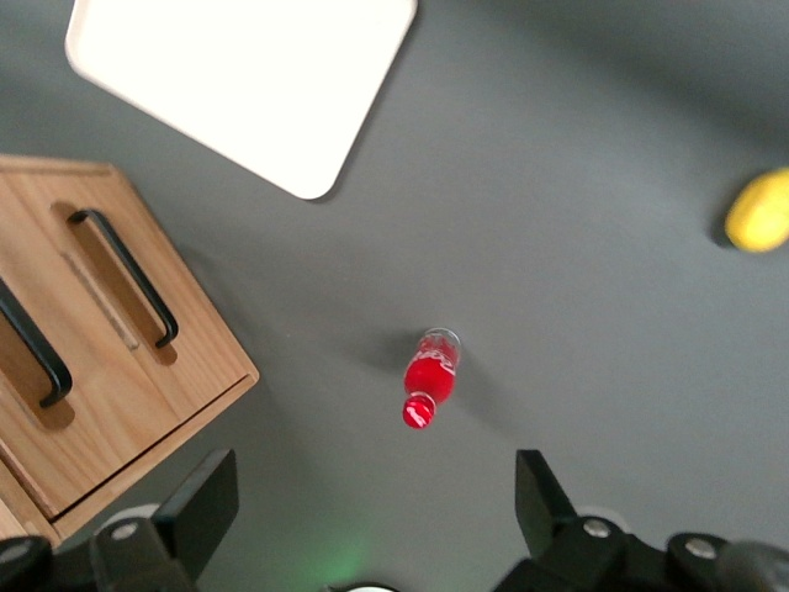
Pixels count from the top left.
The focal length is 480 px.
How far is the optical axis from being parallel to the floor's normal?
17 degrees
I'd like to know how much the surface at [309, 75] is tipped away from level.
1 degree
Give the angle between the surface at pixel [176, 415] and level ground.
87 degrees
